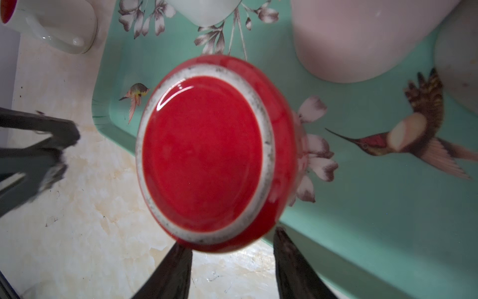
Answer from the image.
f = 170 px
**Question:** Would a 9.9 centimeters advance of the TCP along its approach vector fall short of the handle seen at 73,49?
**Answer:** yes

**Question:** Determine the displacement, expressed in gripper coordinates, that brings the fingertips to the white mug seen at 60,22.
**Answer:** Using the gripper's own axes, the move from the fingertips to the white mug seen at 60,22 is 24.7 centimeters to the left, 12.6 centimeters up and 21.9 centimeters forward.

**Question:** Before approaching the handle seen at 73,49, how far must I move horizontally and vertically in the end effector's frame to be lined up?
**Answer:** Aligning the claw with the handle seen at 73,49 in the gripper's own frame takes 24.4 centimeters to the left and 9.4 centimeters up.

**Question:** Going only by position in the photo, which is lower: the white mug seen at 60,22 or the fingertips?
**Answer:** The fingertips are lower in the photo.

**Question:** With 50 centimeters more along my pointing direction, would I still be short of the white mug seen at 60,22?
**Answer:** no

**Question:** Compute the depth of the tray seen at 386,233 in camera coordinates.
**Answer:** The range from the camera to the tray seen at 386,233 is 11.2 centimeters.

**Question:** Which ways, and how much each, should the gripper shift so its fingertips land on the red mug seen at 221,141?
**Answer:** My fingers reach the red mug seen at 221,141 once I move 0.5 centimeters to the left, 5.7 centimeters up and 0.2 centimeters forward.

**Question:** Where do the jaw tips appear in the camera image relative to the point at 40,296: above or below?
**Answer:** The jaw tips appear above the point at 40,296 in the camera image.

